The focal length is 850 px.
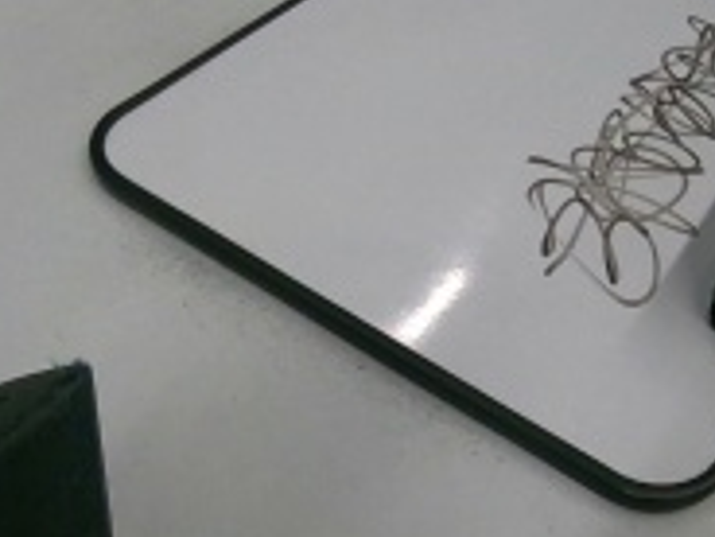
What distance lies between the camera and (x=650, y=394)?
162mm

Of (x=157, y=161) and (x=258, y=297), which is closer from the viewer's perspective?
(x=258, y=297)

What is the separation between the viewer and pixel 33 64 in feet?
0.767

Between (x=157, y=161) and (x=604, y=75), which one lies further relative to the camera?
(x=604, y=75)

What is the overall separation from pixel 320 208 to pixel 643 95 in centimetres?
9.8

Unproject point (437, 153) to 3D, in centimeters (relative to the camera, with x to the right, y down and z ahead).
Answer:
(2.0, -2.8, 20.9)

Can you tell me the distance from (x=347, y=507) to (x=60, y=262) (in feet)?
0.275

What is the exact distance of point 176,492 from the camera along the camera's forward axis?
151 millimetres

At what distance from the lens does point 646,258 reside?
0.614ft

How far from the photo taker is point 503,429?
0.519ft

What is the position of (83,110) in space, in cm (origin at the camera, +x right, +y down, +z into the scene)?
(-6.7, -3.9, 22.2)

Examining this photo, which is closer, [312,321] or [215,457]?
[215,457]

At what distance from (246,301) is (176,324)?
15 mm

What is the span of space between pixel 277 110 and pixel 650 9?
12.3 cm

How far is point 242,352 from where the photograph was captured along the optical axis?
0.562 feet

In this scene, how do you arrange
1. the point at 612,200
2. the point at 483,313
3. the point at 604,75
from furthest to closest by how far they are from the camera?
the point at 604,75, the point at 612,200, the point at 483,313

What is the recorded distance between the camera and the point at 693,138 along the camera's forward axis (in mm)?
217

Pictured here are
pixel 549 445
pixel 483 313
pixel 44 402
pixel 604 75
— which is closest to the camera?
pixel 44 402

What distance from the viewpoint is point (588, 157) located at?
0.210 metres

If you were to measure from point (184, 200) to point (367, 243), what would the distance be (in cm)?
4.3

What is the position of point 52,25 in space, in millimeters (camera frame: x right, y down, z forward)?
(-82, -66, 246)

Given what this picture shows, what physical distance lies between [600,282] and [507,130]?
5.3cm

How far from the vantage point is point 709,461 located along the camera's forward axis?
152mm
